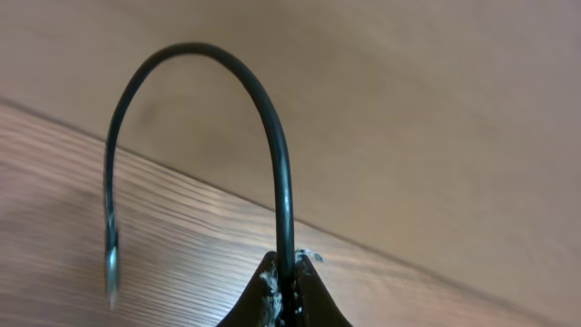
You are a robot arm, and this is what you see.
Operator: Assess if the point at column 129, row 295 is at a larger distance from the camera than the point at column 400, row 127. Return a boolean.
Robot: false
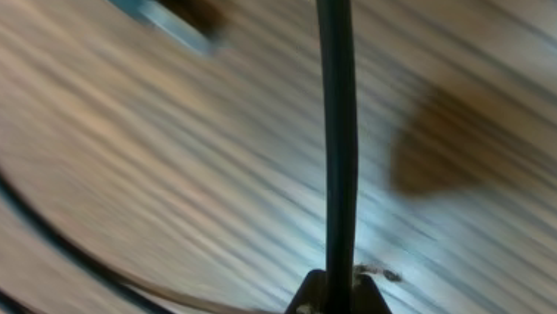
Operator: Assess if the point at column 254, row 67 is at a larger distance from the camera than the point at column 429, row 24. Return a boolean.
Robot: true
